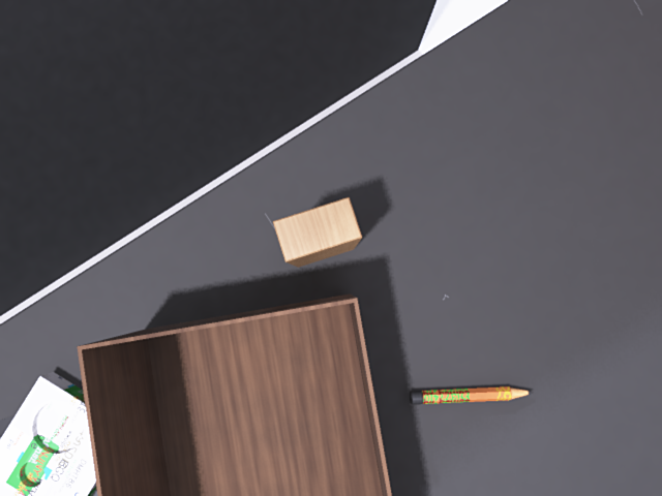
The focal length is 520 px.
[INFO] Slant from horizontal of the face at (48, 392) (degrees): 0
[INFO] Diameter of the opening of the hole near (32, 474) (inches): 0.8
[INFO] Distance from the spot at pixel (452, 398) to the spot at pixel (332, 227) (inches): 7.8
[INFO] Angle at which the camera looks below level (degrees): 86
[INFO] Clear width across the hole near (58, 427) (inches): 1.6
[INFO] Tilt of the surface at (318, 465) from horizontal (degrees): 0
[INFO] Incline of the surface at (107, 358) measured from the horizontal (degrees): 90
